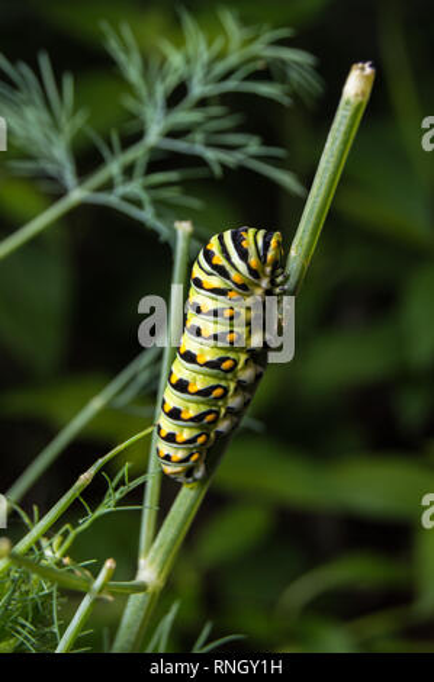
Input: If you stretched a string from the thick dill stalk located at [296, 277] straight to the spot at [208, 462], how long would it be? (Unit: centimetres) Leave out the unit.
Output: 3.7
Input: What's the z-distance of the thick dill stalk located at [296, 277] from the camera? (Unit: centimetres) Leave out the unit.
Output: 20.2
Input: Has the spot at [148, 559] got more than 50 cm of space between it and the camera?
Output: nope
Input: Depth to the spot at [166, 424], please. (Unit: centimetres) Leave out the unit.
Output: 22.3
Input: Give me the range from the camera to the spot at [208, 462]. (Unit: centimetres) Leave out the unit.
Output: 22.0
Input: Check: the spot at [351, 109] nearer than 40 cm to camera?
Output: yep
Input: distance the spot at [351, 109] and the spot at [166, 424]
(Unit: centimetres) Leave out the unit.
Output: 6.3
